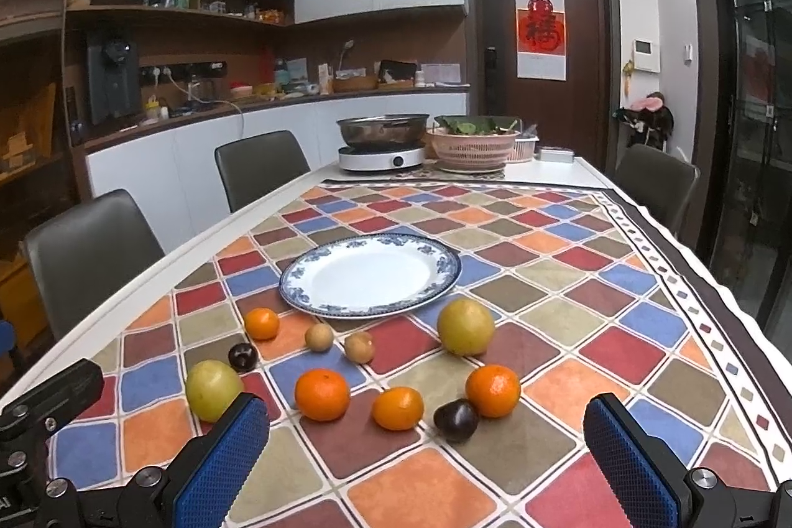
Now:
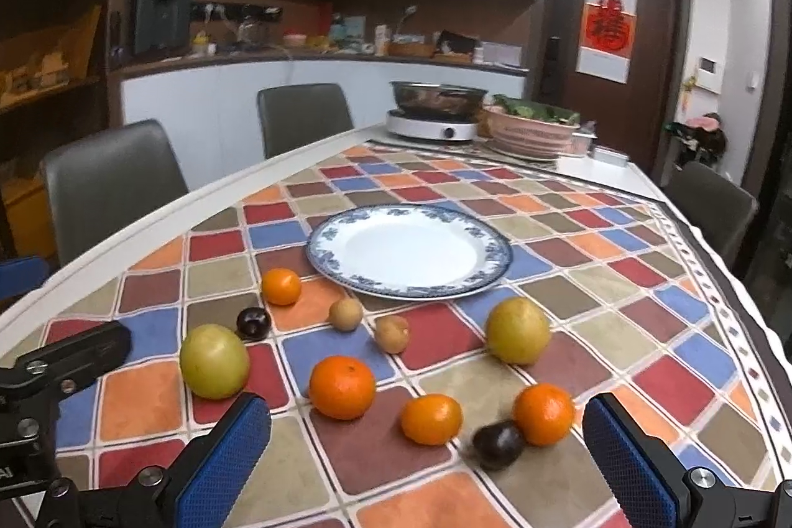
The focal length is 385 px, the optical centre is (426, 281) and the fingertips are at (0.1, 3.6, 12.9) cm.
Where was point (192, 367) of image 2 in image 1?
[196, 396]
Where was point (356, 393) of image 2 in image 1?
[333, 397]
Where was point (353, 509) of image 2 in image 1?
[343, 489]
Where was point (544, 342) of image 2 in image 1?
[489, 332]
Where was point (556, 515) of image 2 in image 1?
[517, 472]
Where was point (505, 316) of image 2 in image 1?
[451, 316]
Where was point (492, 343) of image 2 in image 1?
[445, 341]
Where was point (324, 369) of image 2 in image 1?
[304, 382]
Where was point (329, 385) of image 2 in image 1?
[310, 393]
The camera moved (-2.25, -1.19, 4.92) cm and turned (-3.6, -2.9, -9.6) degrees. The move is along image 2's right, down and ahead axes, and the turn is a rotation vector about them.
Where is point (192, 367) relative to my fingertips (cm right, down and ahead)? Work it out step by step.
In image 1: (196, 396)
Lens distortion: significant, but it mostly cancels in the depth
With the camera's turn undone = (196, 396) rotated by (3.6, 2.9, 9.6) degrees = (211, 331)
Shift in y = 331 - 367 = -36 px
Pixels from centre = 331 - 281 = 50 px
Depth = (focal length * move down - pixels from centre * move ahead) / shift = (385 * (-1.19) - 50 * 4.92) / (-36) = (-458.15 - 246) / (-36) = -704.15 / (-36) = 19.6 cm
Right of the camera: about -14.1 cm
Down from the camera: about 5.1 cm
From the fingertips = (right, down, depth) - fingertips = (-14.1, 5.1, 19.6) - (0.1, 3.6, 12.9) = (-14.2, 1.5, 6.7) cm
Would the fingertips close on that exact spot? no
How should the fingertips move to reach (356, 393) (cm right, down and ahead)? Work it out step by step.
In image 1: (333, 397)
Lens distortion: small
With the camera's turn undone = (333, 397) rotated by (3.6, 2.9, 9.6) degrees = (339, 355)
Shift in y = 355 - 393 = -38 px
Pixels from centre = 355 - 281 = 74 px
Depth = (focal length * move down - pixels from centre * move ahead) / shift = (385 * (-1.19) - 74 * 4.92) / (-38) = (-458.15 - 364.08) / (-38) = -822.23 / (-38) = 21.6 cm
Right of the camera: about -4.1 cm
Down from the camera: about 6.5 cm
From the fingertips = (right, down, depth) - fingertips = (-4.1, 6.5, 21.6) - (0.1, 3.6, 12.9) = (-4.2, 2.9, 8.7) cm
Would the fingertips close on that exact spot? no
